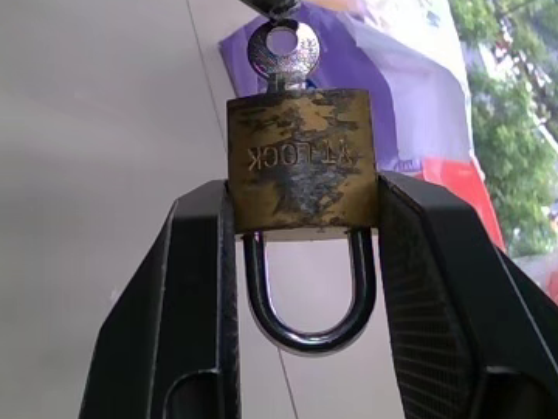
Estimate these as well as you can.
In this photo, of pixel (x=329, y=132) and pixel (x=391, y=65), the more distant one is pixel (x=391, y=65).
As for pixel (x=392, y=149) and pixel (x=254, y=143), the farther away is pixel (x=392, y=149).
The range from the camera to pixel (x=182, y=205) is 0.088 m.
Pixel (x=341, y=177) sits 0.100 m from the camera.
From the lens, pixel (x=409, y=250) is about 0.083 m away.
